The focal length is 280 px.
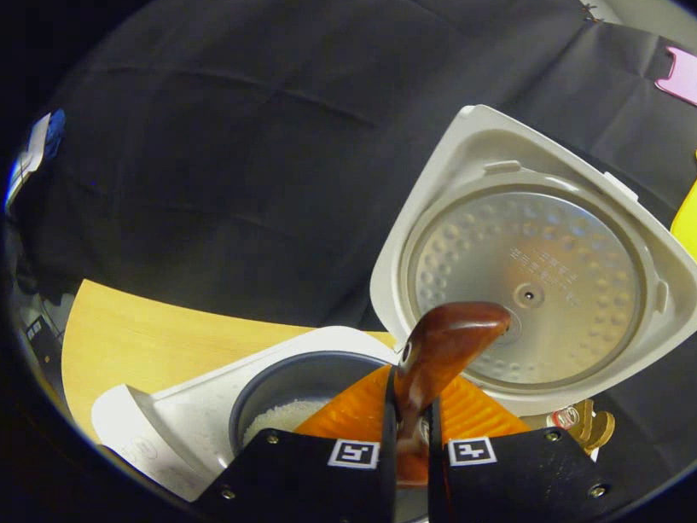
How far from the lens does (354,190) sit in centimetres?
83.3

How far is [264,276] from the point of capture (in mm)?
1063

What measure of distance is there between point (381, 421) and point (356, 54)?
860 mm

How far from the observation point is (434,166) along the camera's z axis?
0.160 metres

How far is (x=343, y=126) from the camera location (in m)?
0.718

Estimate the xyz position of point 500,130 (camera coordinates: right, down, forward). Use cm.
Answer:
(8.3, -8.7, 12.3)

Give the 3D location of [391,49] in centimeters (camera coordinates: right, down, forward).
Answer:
(7.1, -66.3, 53.4)

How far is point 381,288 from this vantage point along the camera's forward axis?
0.744 ft

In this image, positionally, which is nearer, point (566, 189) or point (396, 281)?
point (566, 189)

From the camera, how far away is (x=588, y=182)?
100mm

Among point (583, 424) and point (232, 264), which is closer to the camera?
point (583, 424)

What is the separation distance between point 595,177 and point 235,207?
92.6 cm

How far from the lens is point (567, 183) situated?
110 millimetres

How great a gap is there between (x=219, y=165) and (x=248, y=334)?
585mm

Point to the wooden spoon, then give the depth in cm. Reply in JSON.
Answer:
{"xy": [442, 349], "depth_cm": 7.8}

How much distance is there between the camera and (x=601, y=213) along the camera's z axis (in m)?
0.101

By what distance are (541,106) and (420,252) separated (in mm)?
713

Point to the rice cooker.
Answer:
[203,417]

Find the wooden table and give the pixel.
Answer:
(135, 340)

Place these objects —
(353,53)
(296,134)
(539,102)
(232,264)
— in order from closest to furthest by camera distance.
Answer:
(539,102)
(353,53)
(296,134)
(232,264)
